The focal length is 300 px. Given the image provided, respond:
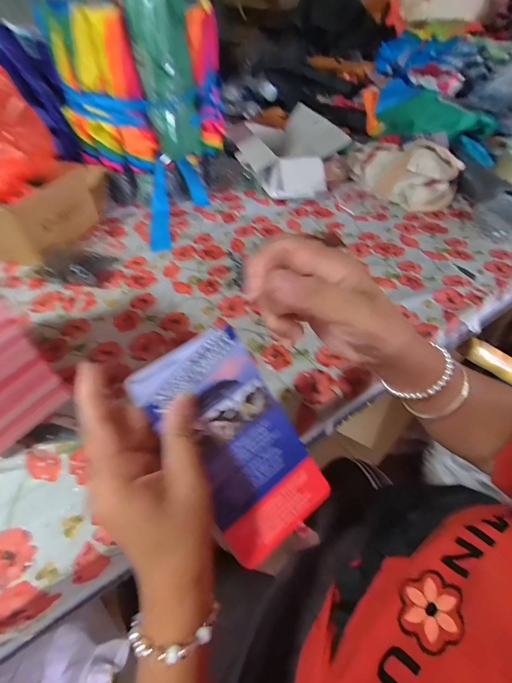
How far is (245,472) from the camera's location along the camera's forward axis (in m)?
0.236

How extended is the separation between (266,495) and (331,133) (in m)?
0.790

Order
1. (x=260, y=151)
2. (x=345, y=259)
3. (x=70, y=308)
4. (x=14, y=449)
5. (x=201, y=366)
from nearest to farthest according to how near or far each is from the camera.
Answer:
(x=345, y=259) < (x=201, y=366) < (x=14, y=449) < (x=70, y=308) < (x=260, y=151)

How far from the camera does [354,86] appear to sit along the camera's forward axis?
86.5cm

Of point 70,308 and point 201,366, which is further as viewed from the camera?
point 70,308

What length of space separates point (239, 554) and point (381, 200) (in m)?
0.695

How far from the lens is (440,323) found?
417 millimetres

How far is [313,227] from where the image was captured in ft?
1.975

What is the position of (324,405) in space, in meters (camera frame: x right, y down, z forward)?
(0.077, 0.072, 0.341)

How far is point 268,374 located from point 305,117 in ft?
2.302

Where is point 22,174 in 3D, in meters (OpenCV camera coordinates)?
(-0.386, -0.277, 0.503)

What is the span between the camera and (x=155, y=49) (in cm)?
47.3

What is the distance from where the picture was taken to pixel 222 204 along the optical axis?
660 mm

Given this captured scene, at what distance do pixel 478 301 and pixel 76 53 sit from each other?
73.6 cm

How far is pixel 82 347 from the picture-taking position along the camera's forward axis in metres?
0.397

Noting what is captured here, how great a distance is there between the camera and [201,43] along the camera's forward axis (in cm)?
53.0

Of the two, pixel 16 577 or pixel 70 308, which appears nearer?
pixel 16 577

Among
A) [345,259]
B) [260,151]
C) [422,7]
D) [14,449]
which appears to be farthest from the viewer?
[422,7]

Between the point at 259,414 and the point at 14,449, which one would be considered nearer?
the point at 259,414

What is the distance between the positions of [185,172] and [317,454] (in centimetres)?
78.2

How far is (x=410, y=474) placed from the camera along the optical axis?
76.7cm

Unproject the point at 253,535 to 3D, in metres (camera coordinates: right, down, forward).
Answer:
(-0.002, 0.145, 0.227)

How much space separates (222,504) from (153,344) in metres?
0.234
